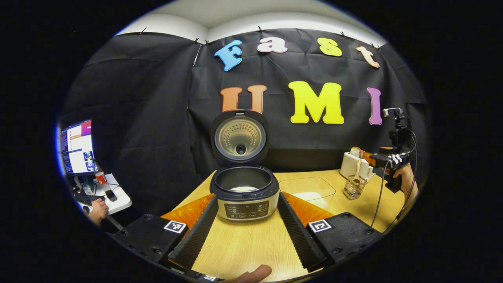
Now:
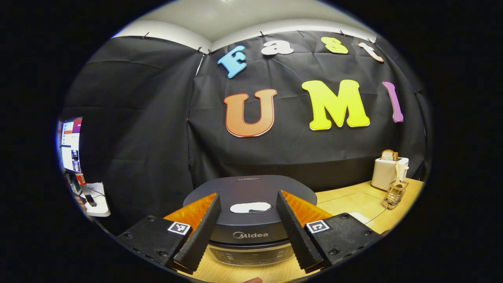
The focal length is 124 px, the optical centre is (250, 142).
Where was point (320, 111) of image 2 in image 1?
[301, 107]
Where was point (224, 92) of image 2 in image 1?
[220, 84]
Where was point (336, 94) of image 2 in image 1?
[317, 95]
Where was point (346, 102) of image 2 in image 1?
[325, 102]
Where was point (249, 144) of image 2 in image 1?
hidden
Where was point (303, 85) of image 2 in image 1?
[289, 85]
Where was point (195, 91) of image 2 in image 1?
[193, 82]
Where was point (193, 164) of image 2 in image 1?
[194, 146]
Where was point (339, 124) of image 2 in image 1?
[316, 120]
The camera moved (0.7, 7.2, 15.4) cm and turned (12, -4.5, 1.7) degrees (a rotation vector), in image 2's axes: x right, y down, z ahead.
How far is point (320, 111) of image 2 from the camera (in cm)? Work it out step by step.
Match in image 1: (301, 107)
Lens distortion: too large to triangulate
Estimated depth ~ 50.1 cm
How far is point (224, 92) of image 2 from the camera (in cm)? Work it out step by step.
Match in image 1: (220, 84)
Lens distortion: too large to triangulate
Estimated depth ~ 71.6 cm
